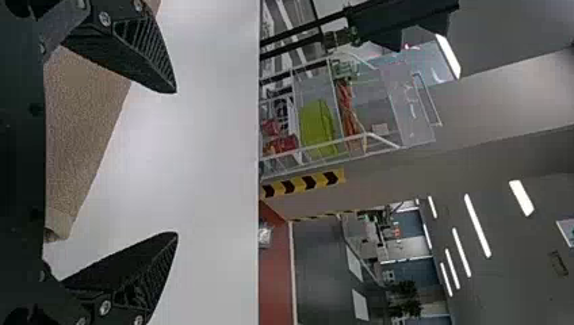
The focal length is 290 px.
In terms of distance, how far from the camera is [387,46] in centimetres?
235.3

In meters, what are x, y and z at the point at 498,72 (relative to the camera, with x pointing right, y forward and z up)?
(1.682, 2.361, 0.720)

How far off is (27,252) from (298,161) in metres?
2.109

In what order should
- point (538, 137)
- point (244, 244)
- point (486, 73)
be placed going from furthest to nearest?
point (486, 73), point (538, 137), point (244, 244)

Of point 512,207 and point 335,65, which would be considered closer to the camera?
point 335,65

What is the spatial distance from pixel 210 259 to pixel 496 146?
2.386 m

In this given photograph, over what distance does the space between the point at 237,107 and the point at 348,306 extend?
5468 millimetres

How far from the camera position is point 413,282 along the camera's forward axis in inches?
485.90

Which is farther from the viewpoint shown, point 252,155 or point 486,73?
point 486,73

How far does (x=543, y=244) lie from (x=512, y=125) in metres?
2.233

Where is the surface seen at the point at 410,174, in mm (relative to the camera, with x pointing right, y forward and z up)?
(992, 2438, -106)

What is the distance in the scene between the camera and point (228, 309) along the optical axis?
1.518 feet

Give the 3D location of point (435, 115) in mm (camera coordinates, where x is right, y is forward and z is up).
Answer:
(1078, 2194, 341)

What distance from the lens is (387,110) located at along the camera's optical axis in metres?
2.566

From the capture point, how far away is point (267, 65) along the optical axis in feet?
12.379

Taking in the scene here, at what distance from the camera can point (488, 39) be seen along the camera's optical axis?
11.741ft

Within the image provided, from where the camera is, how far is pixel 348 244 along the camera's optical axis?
691.5 centimetres

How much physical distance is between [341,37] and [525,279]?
815.6 centimetres

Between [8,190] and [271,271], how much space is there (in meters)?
2.713

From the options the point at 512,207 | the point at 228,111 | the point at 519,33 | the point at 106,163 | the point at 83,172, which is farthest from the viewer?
the point at 512,207

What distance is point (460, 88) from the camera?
2409 millimetres

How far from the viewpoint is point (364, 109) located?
2.675m
